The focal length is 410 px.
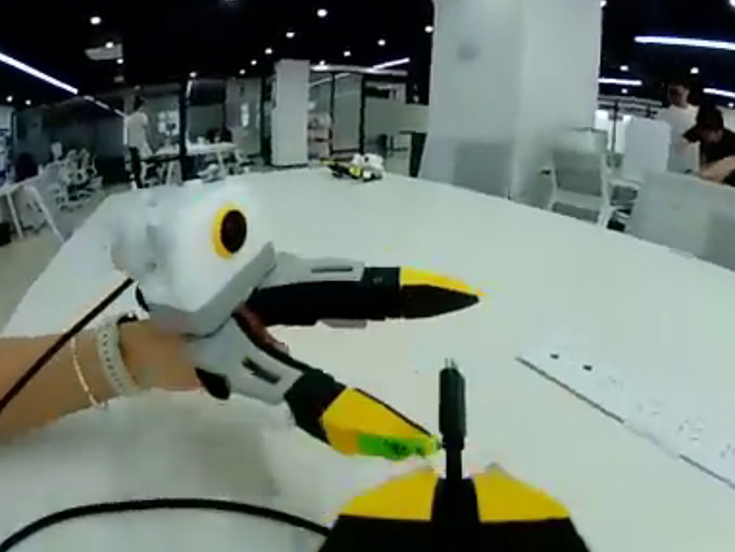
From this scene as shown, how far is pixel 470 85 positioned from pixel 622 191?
1478mm

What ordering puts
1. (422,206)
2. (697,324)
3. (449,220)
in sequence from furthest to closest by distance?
(422,206) → (449,220) → (697,324)

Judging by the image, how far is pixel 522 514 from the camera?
0.079m

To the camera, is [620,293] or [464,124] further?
[464,124]

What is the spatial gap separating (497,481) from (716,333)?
0.475 metres

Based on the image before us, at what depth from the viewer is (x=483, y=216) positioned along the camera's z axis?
0.914 meters

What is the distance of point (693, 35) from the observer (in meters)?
2.960

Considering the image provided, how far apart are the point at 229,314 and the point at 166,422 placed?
14.9 centimetres

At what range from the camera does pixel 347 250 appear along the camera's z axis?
2.187ft

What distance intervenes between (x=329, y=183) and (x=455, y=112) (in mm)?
2142

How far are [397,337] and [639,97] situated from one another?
19.548 feet

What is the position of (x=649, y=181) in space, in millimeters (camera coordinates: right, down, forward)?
(710, -251, 835)

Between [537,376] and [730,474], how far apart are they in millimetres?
192

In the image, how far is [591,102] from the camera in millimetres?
2860

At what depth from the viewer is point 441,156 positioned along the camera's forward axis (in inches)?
130.08

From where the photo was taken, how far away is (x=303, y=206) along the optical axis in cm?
101.5

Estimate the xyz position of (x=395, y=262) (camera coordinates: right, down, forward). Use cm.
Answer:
(4.2, -2.0, 61.1)

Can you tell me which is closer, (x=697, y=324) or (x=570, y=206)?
(x=697, y=324)

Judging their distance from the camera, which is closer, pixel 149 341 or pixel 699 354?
pixel 149 341

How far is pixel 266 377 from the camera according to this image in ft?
0.618

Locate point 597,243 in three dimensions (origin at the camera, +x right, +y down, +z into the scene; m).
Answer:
(0.459, -0.068, 0.720)

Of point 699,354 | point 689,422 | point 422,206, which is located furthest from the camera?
point 422,206

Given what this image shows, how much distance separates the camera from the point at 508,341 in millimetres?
387
